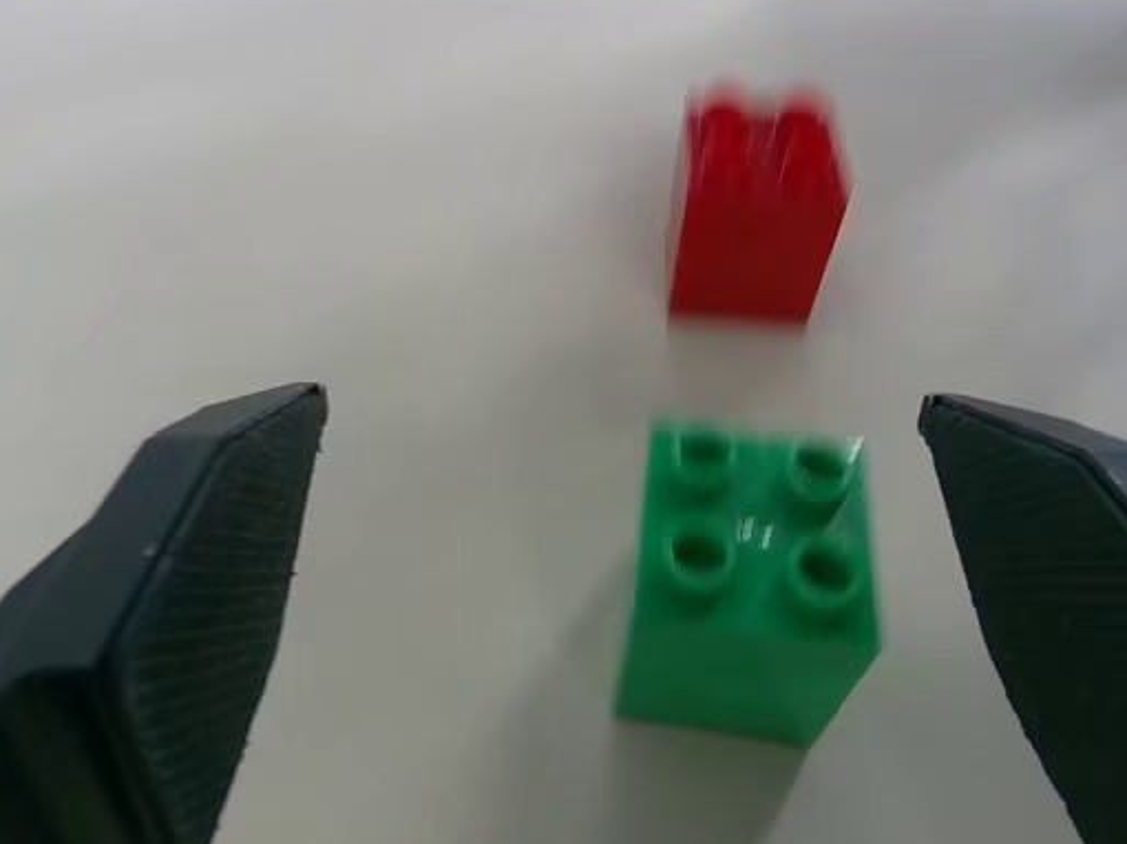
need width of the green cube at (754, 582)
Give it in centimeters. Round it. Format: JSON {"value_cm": 3}
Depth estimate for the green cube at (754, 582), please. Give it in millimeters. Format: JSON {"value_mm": 112}
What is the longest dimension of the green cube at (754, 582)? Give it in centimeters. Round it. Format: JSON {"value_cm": 5}
